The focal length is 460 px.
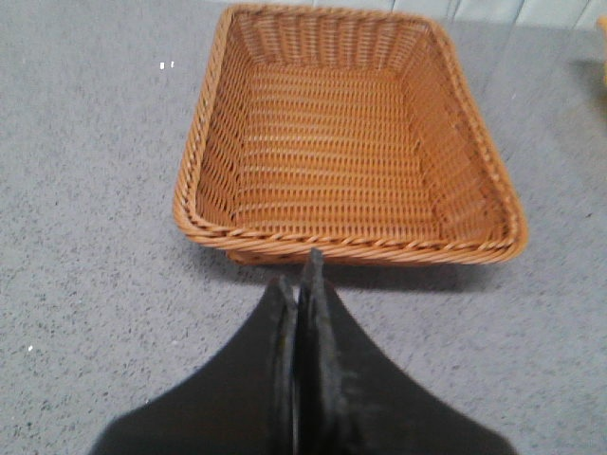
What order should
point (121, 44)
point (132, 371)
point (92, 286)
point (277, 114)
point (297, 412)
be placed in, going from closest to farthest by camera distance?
point (297, 412), point (132, 371), point (92, 286), point (277, 114), point (121, 44)

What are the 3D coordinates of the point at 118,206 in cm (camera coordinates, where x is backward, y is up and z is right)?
(-39.2, 0.0, -15.6)

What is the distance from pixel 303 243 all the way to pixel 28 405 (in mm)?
191

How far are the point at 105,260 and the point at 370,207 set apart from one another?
21.4 centimetres

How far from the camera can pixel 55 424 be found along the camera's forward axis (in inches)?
10.85

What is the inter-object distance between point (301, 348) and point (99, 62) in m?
0.529

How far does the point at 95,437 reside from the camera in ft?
0.894

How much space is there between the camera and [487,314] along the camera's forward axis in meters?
0.351

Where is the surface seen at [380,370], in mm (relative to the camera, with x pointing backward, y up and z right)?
(-77, -27, 13)

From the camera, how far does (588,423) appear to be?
302mm

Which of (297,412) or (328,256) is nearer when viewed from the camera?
(297,412)

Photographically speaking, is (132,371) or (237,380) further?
(132,371)

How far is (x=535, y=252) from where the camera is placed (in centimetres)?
39.5

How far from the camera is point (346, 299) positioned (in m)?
0.348

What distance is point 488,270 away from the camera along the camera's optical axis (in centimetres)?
37.7

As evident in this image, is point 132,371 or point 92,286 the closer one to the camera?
point 132,371

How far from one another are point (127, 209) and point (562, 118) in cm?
47.9

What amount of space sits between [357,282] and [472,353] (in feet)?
0.309

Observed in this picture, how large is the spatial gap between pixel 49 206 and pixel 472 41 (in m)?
0.563

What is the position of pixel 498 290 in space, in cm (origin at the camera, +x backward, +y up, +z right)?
(-36.6, -6.6, 15.2)

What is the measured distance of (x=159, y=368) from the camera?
0.303 meters

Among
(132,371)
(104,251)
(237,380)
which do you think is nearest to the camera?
(237,380)

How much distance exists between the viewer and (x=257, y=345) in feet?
0.280
